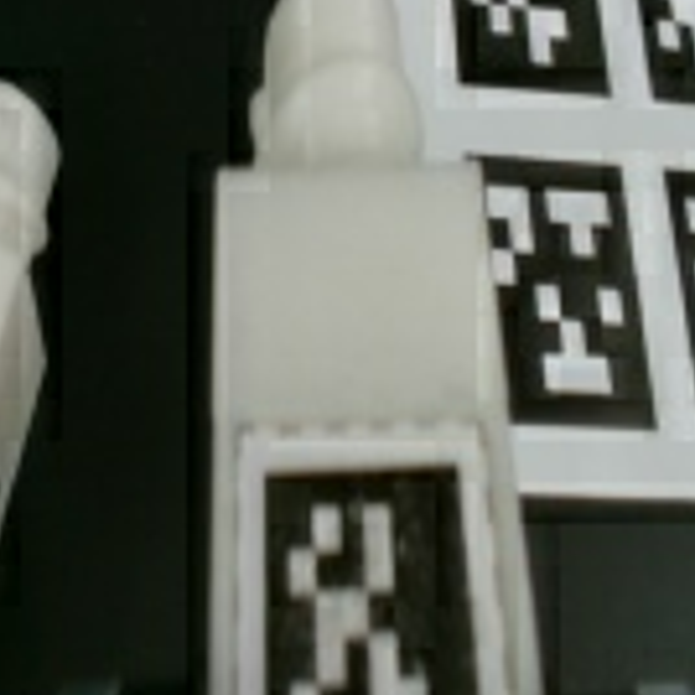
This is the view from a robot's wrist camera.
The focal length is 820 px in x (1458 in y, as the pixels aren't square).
Measured from the camera, point (x=630, y=158) is 243 millimeters away.
Point (x=593, y=687) lies at a distance from point (x=44, y=547) of about 131 millimeters.
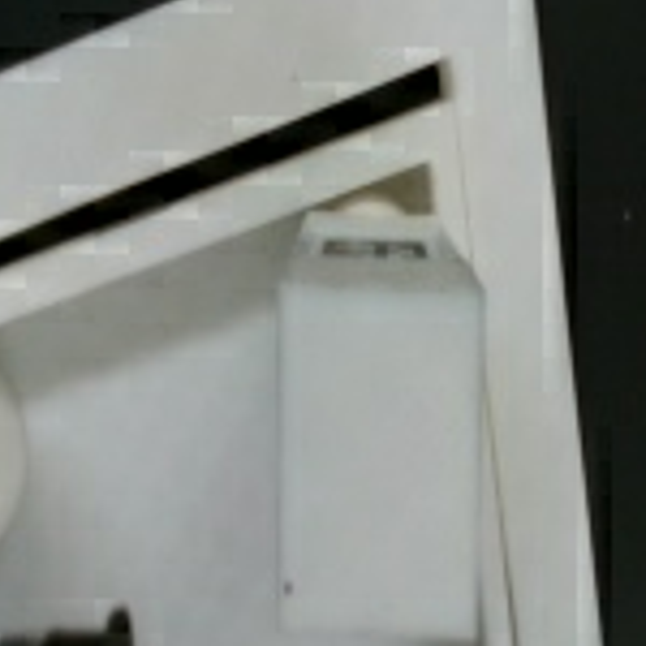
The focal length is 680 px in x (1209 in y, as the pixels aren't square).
Measured from the camera, point (x=428, y=208) is 163 millimeters away.
Point (x=27, y=570) lies at a distance from point (x=372, y=510) of about 138 millimeters.
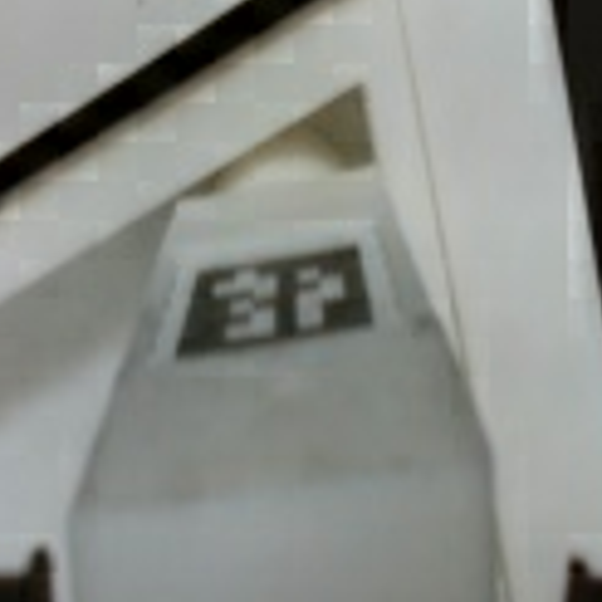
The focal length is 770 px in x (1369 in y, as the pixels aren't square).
Measured from the camera, point (x=305, y=452) is 61 millimeters away.
Point (x=349, y=168) lies at a distance from point (x=506, y=579) of about 45 millimeters.
